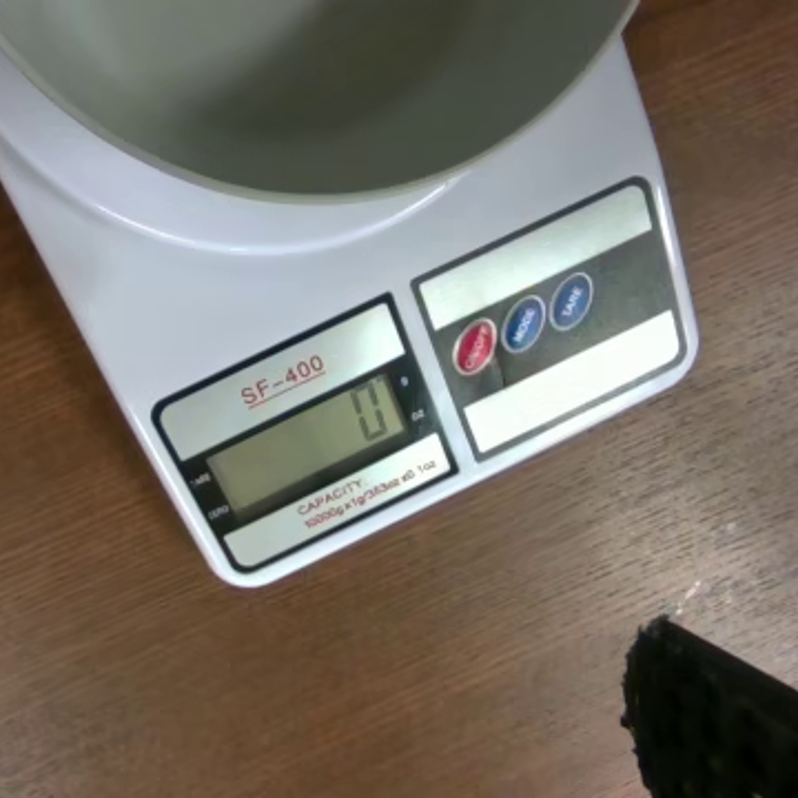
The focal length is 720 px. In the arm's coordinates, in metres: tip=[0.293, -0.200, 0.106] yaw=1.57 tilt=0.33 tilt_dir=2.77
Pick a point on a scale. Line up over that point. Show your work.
Scale: at (357, 346)
Where the gripper would land: (255, 471)
Error right in the image ≈ 0.026 m
Error up in the image ≈ 0.033 m
Image right, in the arm's axes = (cos(yaw), sin(yaw)) = (cos(1.57), sin(1.57)) = (0.001, 1.000)
Image up, in the arm's axes = (-sin(yaw), cos(yaw)) = (-1.000, 0.001)
Move = error right * image right + error up * image up = 0.026 * (0.001, 1.000) + 0.033 * (-1.000, 0.001) = (-0.033, 0.026) m
New position = tip + move = (0.293, -0.200) + (-0.033, 0.026) = (0.260, -0.174) m
Distance to move = sqrt((-0.033)^2 + 0.026^2) = 0.042 m
Lined up to begin with (within 0.02 m)? 0.042 >= 0.02, so no
